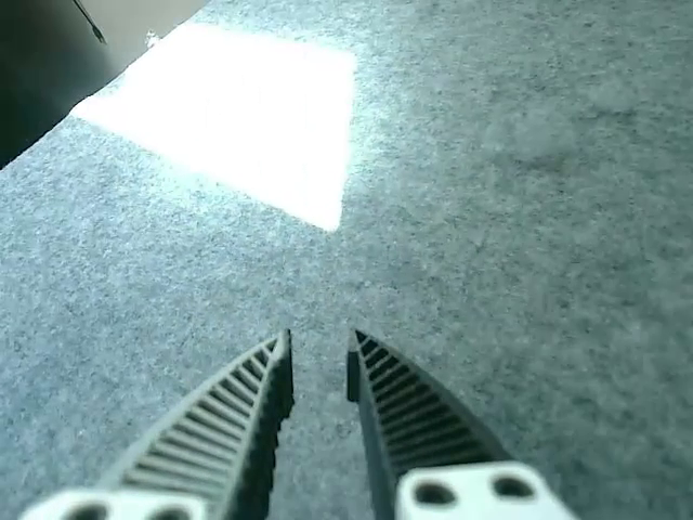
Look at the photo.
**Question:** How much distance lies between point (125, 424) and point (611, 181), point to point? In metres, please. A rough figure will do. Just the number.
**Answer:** 0.22

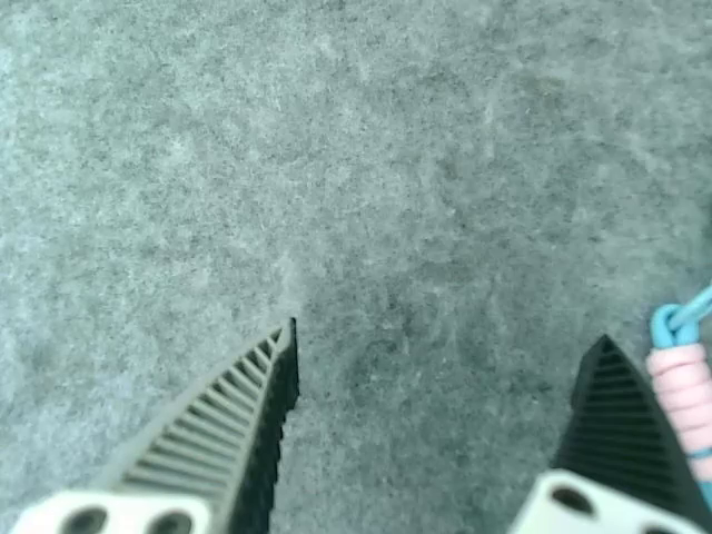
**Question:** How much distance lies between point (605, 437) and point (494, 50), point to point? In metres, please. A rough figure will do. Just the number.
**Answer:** 0.12

